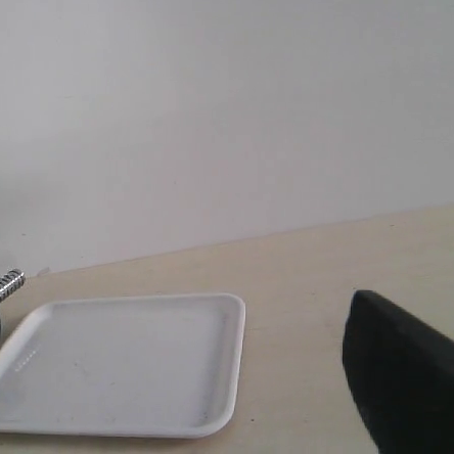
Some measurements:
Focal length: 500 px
Question: Give the pixel coordinates of the white tray. Don't guess: give "absent" if it isn't shown.
Answer: x=111, y=361

